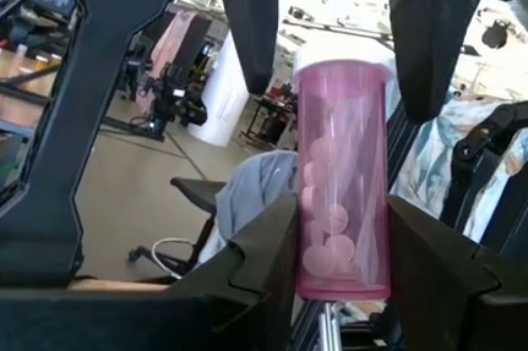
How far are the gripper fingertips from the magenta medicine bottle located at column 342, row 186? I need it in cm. 1.8 centimeters
